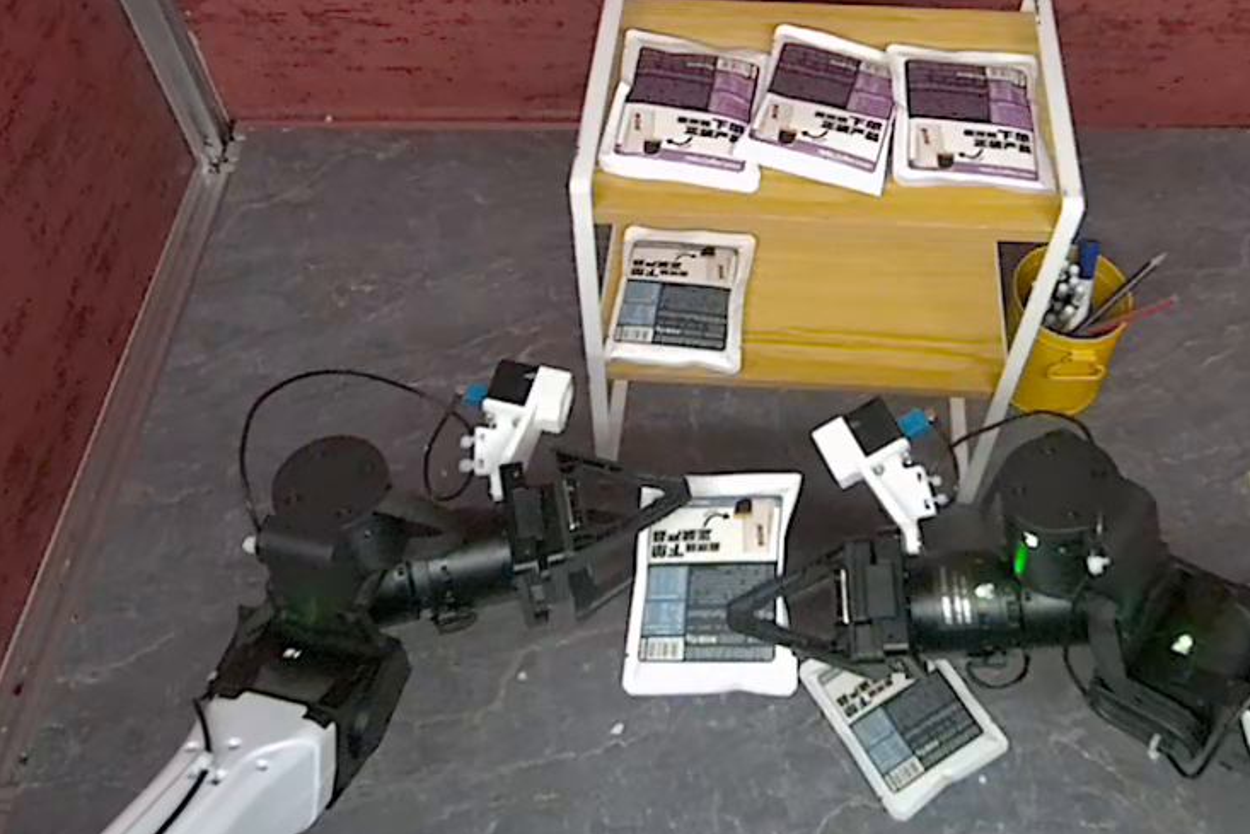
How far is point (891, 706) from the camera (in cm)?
86.4
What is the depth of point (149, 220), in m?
1.166
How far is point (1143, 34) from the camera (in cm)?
118.1
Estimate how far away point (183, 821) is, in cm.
51.7
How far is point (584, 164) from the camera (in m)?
0.721
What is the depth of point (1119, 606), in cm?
58.4
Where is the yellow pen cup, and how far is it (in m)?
(1085, 299), 0.983 m
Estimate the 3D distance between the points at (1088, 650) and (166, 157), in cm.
99.6
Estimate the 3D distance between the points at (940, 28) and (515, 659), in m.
0.540
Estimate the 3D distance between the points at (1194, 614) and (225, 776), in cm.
45.4
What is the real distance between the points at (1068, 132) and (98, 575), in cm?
78.6
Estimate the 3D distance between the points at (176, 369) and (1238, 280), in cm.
94.5
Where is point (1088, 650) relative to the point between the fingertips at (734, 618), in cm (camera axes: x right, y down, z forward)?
17.2, -1.1, -8.8
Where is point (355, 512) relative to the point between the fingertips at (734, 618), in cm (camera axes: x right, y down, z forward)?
-18.6, -7.5, -7.6
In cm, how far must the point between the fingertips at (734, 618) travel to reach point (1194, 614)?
24.2
